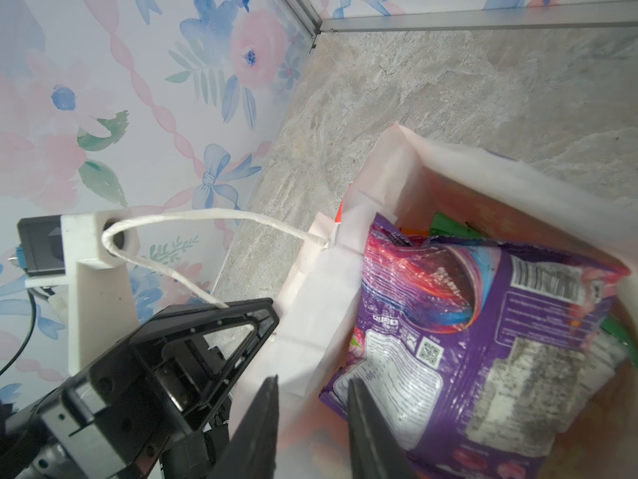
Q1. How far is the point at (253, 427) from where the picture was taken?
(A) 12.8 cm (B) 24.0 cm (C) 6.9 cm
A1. C

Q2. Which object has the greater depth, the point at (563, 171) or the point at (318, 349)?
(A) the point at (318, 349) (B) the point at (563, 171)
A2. B

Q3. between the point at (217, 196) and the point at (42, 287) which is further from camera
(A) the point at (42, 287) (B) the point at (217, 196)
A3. B

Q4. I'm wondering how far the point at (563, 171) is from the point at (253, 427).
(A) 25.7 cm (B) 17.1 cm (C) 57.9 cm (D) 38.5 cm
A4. D

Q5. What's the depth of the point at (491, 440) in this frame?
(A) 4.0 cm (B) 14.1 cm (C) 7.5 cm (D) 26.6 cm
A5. B

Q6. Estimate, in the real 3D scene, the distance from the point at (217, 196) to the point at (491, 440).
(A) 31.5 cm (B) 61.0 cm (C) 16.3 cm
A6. B

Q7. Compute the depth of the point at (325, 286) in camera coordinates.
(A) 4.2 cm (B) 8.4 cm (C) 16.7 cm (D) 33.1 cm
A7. C

